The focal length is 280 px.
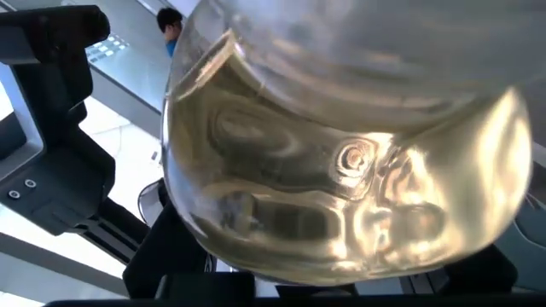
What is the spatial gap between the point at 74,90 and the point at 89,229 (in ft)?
0.435

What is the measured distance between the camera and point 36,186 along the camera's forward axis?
226 millimetres

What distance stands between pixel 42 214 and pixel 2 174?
46 mm

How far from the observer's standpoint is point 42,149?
21.3 centimetres

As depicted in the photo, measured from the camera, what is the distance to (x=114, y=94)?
2523 millimetres

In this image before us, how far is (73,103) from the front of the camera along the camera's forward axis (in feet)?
0.714

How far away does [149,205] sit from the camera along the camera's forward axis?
63.9 centimetres

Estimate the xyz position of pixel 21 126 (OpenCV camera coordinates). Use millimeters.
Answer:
(-190, -19, 208)

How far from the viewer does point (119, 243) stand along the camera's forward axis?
27.8cm

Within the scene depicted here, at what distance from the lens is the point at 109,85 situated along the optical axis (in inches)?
97.69

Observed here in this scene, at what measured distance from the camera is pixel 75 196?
24.1cm

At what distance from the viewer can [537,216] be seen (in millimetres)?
1003

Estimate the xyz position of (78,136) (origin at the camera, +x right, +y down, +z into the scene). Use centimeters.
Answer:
(-16.8, -1.3, 23.8)

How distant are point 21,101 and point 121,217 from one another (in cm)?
13.6

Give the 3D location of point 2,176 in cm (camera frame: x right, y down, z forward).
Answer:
(-20.9, 2.0, 21.3)

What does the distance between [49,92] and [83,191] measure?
0.089 metres

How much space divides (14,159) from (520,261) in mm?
1388
